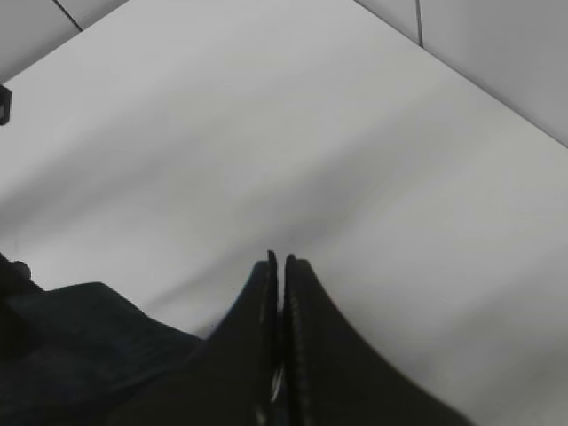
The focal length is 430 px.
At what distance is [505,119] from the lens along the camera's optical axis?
33.3 cm

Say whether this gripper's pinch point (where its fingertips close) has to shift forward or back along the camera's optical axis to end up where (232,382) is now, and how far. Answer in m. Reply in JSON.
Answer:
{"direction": "back", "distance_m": 0.055}

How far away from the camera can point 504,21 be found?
28.8cm

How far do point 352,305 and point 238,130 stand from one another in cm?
21.3

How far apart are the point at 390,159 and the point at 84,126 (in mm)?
374

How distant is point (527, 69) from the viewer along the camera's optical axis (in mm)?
295

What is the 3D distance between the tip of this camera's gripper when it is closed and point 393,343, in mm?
182

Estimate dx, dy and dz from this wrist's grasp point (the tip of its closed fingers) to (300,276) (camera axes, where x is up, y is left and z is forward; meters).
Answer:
(0.006, -0.005, -0.016)

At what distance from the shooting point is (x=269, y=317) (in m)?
0.087

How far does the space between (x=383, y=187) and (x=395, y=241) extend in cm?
4.8

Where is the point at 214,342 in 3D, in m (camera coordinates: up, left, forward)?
(-0.026, 0.013, 0.079)

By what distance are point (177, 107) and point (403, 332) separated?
336 millimetres

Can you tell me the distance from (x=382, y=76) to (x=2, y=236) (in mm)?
426

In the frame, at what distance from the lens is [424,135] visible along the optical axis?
1.148 feet

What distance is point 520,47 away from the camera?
28.9cm

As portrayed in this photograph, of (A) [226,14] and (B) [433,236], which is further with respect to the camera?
(A) [226,14]

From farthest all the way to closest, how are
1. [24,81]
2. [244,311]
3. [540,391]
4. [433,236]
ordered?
[24,81] → [433,236] → [540,391] → [244,311]

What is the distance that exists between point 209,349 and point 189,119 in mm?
412

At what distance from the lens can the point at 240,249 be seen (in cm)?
35.4

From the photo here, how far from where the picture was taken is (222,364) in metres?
0.072

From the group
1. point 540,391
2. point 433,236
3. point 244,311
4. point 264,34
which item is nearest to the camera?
point 244,311

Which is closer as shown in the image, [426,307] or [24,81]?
[426,307]

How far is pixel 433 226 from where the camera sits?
1.007 feet

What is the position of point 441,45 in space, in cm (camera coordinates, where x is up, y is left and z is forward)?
(12.8, -13.2, 37.2)

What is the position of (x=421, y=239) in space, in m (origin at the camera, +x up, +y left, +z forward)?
(-0.030, -0.095, 0.305)

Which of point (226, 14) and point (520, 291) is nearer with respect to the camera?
point (520, 291)

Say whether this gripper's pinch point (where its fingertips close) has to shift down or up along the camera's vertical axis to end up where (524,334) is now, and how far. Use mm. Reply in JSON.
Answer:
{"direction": "down", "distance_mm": 54}
